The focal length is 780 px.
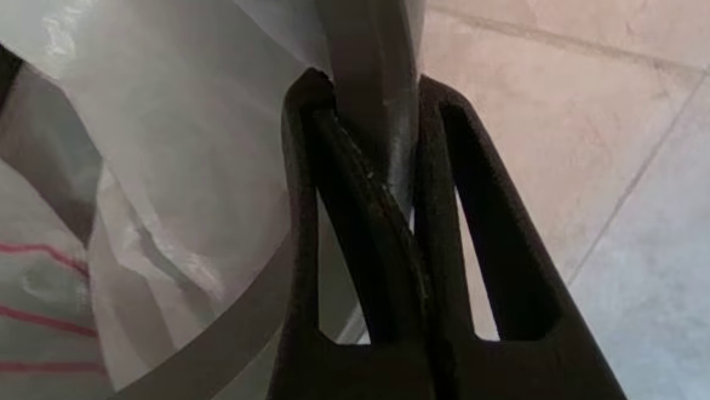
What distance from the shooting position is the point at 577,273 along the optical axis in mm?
561

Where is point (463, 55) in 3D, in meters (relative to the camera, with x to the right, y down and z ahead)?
(0.060, -0.081, 0.432)

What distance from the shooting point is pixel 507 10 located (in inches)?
16.40

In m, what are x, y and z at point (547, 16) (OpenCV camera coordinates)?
(0.105, -0.101, 0.421)

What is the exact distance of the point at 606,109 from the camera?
18.39 inches

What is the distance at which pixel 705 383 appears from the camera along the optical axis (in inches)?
26.35

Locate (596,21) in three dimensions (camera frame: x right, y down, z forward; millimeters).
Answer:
(133, -99, 427)

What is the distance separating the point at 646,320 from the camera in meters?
0.606

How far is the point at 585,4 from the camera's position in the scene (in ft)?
1.376

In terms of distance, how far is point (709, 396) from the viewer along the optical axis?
0.684 m

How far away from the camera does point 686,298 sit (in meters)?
0.593

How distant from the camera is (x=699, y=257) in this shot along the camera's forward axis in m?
0.564
